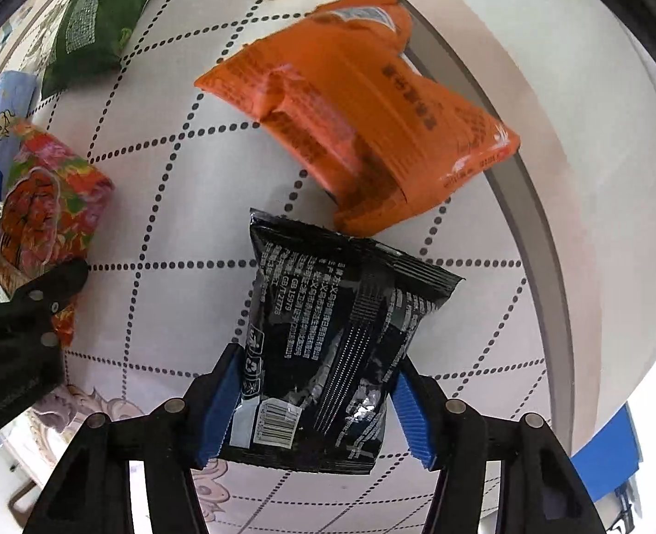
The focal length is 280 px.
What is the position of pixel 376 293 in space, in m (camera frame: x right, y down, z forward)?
(0.016, 0.009, 0.093)

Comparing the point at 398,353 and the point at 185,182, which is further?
the point at 185,182

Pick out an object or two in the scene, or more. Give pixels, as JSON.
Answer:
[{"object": "black packet", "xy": [334, 359]}]

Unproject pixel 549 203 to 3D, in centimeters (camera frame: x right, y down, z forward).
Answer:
(12.6, -3.7, 12.3)

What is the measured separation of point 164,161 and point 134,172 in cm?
2.2

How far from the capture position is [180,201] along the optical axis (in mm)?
129

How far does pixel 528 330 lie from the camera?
142 millimetres

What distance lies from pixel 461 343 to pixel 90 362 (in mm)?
257

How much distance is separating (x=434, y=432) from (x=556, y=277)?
0.13m

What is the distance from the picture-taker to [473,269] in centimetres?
13.5

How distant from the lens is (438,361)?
0.478 feet

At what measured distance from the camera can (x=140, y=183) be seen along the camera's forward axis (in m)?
0.13

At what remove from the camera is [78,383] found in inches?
6.13

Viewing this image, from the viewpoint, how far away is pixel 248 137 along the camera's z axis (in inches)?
4.80

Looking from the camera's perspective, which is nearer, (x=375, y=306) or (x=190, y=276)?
(x=375, y=306)

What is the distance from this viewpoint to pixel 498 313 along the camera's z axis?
140mm

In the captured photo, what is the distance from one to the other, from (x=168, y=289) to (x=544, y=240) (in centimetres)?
21.6

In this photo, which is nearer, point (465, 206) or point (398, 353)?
point (398, 353)
